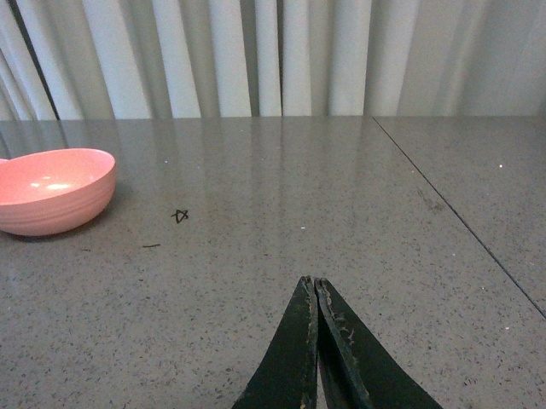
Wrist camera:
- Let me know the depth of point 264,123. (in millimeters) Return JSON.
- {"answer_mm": 669}
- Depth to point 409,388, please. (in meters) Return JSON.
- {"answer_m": 0.060}
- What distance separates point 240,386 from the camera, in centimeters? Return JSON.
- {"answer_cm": 20.6}
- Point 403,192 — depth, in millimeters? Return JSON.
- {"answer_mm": 418}
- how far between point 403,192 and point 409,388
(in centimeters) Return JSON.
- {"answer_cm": 38.6}
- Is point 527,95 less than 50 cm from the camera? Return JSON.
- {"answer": false}
